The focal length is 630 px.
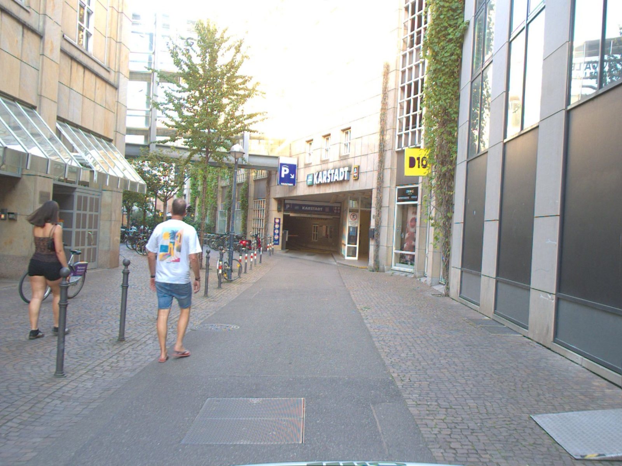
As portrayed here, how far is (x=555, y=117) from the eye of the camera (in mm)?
8795

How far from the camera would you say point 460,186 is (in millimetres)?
14950

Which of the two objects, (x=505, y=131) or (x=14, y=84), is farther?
(x=14, y=84)

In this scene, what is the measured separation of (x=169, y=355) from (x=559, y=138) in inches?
231

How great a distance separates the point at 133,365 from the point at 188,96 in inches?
675

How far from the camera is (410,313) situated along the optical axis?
1174 centimetres

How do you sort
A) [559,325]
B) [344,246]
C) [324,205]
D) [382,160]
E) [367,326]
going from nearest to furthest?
1. [559,325]
2. [367,326]
3. [382,160]
4. [344,246]
5. [324,205]

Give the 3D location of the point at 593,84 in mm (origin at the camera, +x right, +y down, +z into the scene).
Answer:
(3456, -1731, 7604)

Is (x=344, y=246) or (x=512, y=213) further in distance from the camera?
(x=344, y=246)

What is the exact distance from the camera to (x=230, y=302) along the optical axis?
13.9m

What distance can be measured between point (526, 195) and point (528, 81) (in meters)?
1.83

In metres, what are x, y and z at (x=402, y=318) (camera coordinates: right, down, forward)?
(1.62, 1.46, 11.18)

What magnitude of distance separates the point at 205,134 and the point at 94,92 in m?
5.59

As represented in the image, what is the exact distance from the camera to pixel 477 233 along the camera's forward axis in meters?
13.4

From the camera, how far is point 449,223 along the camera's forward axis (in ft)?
52.5

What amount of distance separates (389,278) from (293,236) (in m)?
24.8

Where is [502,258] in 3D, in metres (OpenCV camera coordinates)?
(3.44, 0.44, 11.21)

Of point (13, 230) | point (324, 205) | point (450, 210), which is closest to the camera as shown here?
point (13, 230)

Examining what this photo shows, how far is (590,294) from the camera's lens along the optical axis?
24.2ft

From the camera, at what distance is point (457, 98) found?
15876 mm

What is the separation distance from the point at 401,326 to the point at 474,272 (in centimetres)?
362

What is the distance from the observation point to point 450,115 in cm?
1585

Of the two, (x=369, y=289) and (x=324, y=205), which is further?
(x=324, y=205)
